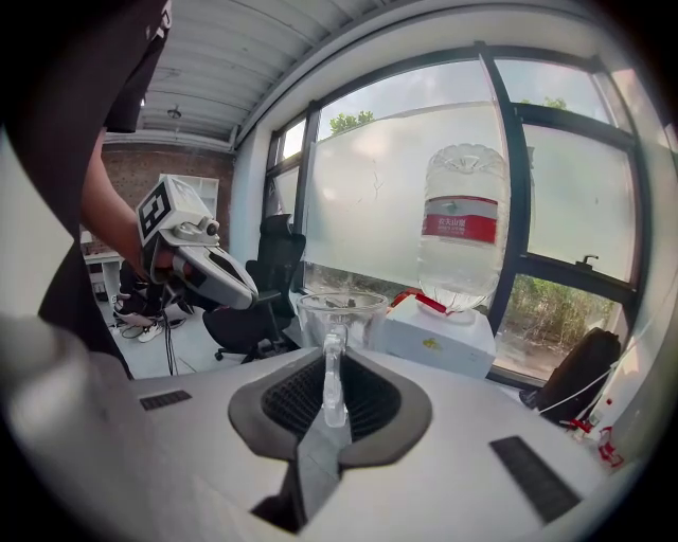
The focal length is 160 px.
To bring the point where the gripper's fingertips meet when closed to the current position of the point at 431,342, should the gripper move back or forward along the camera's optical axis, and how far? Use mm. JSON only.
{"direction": "forward", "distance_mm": 239}

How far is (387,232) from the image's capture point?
42.78 inches

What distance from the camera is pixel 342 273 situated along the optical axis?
140.5cm

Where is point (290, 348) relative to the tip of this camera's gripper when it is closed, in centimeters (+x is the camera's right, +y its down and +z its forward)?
(-43.7, 66.0, 122.2)

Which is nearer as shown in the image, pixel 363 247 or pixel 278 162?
pixel 363 247

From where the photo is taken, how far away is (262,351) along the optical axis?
109.8cm

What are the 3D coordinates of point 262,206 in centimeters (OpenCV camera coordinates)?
(-112.9, -92.2, 210.1)

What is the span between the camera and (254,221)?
2.080 metres

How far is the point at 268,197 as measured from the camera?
6.820 ft

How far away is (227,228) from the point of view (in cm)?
254.8

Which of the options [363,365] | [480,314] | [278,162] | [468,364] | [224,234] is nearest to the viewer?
[363,365]

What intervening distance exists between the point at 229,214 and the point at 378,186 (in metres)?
2.760

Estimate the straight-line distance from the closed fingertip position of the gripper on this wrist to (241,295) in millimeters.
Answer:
121

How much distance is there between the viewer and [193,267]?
0.456 feet

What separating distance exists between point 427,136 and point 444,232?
3.144ft

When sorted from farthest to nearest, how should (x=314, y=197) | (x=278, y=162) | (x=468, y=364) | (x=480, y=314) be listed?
(x=278, y=162) > (x=314, y=197) > (x=480, y=314) > (x=468, y=364)

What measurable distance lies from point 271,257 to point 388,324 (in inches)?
40.16

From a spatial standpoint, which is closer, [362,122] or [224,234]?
[362,122]

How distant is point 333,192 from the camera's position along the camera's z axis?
4.426ft

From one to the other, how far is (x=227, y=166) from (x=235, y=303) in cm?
342.7

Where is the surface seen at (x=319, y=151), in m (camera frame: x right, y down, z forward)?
(-0.208, -1.203, 1.397)

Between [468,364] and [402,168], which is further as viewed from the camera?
[402,168]

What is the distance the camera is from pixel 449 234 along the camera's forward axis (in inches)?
13.36

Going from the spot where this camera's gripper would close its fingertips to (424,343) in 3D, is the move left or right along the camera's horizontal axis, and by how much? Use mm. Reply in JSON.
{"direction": "right", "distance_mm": 222}

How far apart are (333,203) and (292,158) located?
0.906m

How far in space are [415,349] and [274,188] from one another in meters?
2.395

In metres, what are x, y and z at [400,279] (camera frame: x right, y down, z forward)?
(0.423, 0.068, 1.065)
